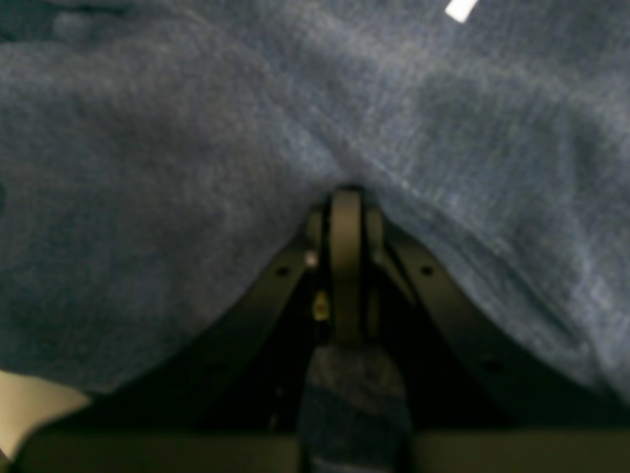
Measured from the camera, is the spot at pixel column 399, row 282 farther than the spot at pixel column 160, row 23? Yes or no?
no
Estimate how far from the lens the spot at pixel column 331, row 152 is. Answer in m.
around 0.113 metres
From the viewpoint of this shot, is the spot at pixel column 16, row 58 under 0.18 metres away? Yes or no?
yes
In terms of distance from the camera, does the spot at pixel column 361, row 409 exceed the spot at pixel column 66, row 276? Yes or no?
no
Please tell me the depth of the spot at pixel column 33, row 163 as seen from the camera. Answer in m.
around 0.133 metres
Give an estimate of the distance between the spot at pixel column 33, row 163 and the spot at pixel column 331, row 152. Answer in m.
around 0.102 metres
